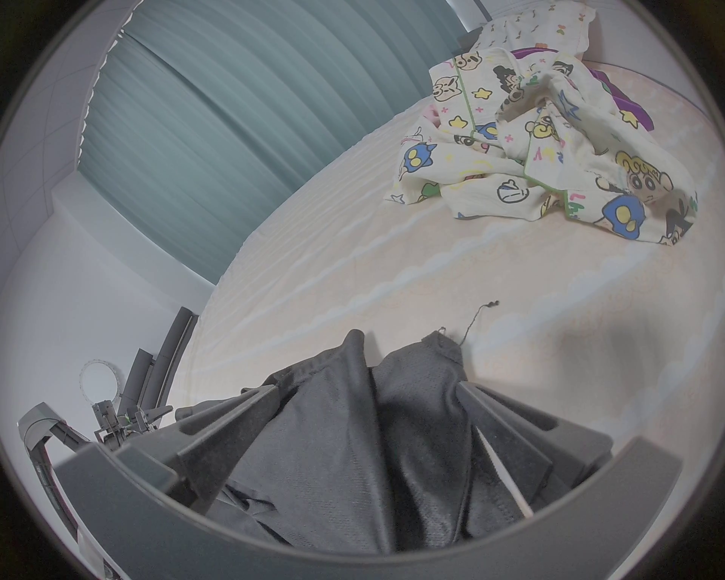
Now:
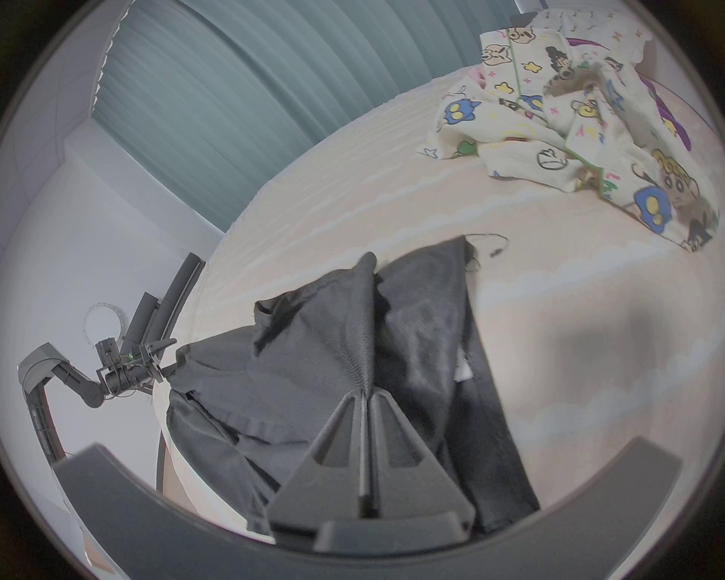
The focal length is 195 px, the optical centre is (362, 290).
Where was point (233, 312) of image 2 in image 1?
[228, 374]
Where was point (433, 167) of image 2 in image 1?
[401, 214]
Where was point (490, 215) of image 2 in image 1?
[459, 260]
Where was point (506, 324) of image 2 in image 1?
[485, 375]
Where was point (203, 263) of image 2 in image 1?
[195, 317]
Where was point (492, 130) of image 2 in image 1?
[451, 171]
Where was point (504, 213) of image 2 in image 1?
[473, 257]
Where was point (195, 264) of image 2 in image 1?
[187, 318]
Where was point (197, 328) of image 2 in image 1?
[194, 390]
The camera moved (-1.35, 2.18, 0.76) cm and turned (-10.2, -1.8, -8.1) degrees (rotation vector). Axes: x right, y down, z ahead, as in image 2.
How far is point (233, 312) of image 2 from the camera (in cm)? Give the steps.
Same point in image 1: (228, 374)
Lens distortion: too large to triangulate
Depth by eye: about 31.8 cm
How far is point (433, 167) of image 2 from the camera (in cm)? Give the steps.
Same point in image 1: (401, 214)
Lens distortion: too large to triangulate
Depth by eye: about 20.4 cm
